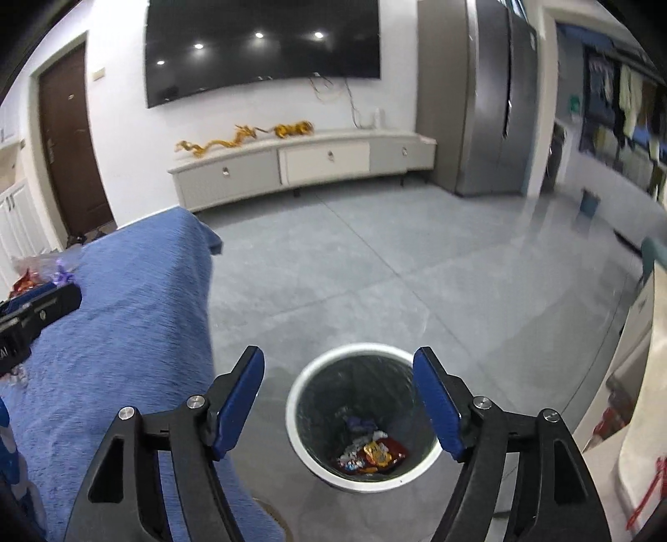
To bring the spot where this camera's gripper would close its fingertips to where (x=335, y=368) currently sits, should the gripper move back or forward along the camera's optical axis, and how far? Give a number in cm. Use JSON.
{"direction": "forward", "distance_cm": 30.9}

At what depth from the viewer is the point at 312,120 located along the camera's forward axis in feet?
4.882

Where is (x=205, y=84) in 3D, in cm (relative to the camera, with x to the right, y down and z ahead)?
(-78.4, -118.1, 102.3)

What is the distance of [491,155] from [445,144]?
37.1 centimetres

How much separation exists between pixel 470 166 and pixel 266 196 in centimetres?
143.9

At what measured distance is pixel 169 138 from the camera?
1.168 metres

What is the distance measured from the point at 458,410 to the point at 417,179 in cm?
215.4

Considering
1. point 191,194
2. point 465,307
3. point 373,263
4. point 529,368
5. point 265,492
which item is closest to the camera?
point 265,492

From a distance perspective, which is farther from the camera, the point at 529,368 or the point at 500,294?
the point at 500,294

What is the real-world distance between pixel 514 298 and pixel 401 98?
1682 millimetres

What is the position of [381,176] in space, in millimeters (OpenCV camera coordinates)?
(345, -858, 1911)

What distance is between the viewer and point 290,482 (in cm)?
44.8

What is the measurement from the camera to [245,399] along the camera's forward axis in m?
0.087

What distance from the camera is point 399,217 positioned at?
138.1 centimetres

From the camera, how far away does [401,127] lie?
5.727 ft

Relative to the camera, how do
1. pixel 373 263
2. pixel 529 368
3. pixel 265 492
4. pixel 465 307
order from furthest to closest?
pixel 373 263
pixel 465 307
pixel 529 368
pixel 265 492

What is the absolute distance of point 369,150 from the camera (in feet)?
4.913

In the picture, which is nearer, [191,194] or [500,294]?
[500,294]

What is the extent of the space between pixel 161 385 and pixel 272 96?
1.728m

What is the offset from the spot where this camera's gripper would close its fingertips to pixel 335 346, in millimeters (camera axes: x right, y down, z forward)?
(-10, 145, 617)

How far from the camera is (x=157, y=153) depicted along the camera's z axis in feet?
3.908

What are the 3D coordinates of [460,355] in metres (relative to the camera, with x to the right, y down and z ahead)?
(0.366, 0.212, 0.693)

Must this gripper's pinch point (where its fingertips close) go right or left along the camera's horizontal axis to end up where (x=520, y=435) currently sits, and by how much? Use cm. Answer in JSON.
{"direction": "right", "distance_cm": 5.8}

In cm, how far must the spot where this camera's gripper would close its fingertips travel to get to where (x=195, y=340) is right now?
20.7

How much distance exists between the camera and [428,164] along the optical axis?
172.4 cm

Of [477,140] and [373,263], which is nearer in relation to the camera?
[373,263]

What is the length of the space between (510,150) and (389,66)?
1.148m
